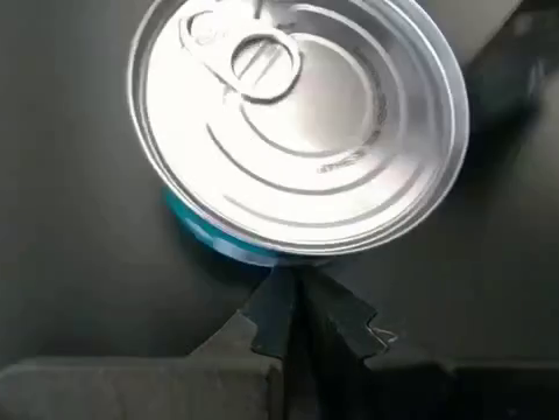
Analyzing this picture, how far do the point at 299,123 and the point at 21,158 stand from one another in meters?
0.09

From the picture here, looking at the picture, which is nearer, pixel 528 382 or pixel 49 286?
pixel 528 382

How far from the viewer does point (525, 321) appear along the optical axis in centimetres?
13.0

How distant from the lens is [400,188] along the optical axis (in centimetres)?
9.5

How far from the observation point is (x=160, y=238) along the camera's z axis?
0.11m

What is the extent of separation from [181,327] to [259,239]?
1.71 inches

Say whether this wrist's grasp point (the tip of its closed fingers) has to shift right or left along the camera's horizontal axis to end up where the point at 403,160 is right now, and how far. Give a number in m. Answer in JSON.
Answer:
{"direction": "right", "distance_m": 0.026}

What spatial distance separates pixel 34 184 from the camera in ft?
0.36

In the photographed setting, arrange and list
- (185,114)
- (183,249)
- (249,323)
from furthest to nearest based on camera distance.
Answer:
(183,249) → (185,114) → (249,323)

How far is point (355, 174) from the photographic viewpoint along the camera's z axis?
0.10 metres

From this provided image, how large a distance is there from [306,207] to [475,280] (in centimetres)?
7.7

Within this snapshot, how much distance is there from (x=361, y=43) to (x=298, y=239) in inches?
2.23

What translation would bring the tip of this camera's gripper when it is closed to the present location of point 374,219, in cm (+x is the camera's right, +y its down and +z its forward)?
(1.7, -1.8, -1.8)

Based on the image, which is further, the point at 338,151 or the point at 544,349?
the point at 544,349

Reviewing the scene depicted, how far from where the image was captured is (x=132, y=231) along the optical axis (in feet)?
0.37

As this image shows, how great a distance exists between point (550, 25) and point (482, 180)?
56 mm

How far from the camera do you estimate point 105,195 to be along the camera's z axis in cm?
11.3

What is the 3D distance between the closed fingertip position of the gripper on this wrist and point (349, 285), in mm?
21

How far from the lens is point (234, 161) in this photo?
8.9cm

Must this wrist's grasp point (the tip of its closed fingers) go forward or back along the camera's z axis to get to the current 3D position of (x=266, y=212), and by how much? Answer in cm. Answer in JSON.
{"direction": "back", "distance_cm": 2.3}

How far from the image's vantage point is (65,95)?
0.12 meters

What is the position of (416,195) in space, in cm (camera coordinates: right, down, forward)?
(3.4, -0.4, 9.5)

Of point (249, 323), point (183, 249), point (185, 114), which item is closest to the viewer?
point (249, 323)

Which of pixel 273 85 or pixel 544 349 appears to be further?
pixel 544 349

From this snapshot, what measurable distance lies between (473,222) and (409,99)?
2.33 inches

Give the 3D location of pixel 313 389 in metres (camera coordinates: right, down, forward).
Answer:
(0.010, 0.052, 0.109)

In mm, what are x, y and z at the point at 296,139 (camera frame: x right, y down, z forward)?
(4, -18, 95)
